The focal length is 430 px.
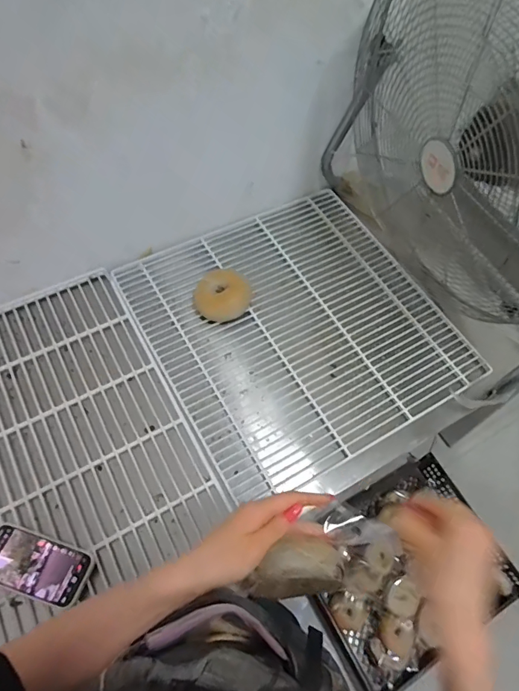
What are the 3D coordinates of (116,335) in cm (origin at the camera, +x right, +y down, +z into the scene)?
(-26.1, -1.6, 81.8)

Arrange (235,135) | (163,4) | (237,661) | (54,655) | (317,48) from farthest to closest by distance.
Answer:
(235,135), (317,48), (163,4), (237,661), (54,655)

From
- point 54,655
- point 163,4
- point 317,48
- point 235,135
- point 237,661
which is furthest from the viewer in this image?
point 235,135

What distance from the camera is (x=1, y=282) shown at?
787mm

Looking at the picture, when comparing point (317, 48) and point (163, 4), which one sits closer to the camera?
point (163, 4)

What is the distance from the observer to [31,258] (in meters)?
0.79

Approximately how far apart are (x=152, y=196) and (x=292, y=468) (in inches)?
22.45

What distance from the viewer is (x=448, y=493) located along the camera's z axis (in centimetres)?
131.4

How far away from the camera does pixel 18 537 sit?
614 mm

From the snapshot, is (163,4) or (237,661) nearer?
(237,661)

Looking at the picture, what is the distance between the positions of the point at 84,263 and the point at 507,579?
1.37 m

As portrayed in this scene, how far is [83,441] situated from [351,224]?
687 millimetres

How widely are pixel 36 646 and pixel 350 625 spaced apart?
111.2 centimetres

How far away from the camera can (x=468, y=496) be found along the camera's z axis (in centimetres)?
154.9

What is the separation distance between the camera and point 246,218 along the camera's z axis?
94.5 centimetres

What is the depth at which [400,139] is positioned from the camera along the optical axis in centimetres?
82.2

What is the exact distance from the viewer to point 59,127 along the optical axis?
665mm

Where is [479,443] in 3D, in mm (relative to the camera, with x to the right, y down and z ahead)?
(826, 367, 1517)

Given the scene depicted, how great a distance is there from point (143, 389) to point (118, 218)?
331 millimetres

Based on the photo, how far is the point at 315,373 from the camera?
0.77 m

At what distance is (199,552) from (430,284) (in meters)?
0.72

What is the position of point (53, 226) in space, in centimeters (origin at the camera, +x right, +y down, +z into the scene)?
(-34.8, -20.1, 78.1)

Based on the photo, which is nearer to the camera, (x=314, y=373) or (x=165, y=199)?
(x=314, y=373)
